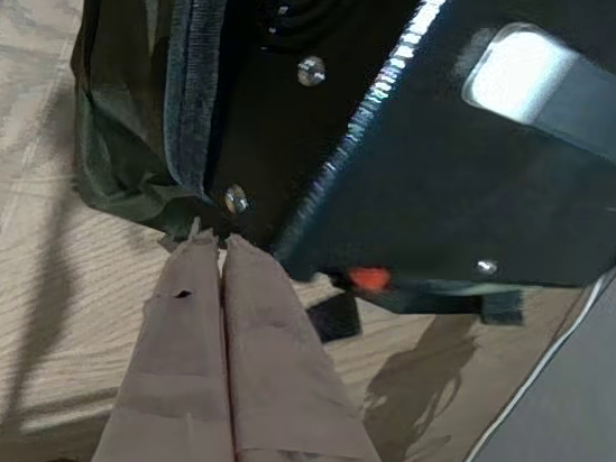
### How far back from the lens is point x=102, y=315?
about 17.1 inches

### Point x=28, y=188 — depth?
about 13.7 inches

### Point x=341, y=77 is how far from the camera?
about 9.2 inches

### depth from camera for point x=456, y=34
about 9.3 inches

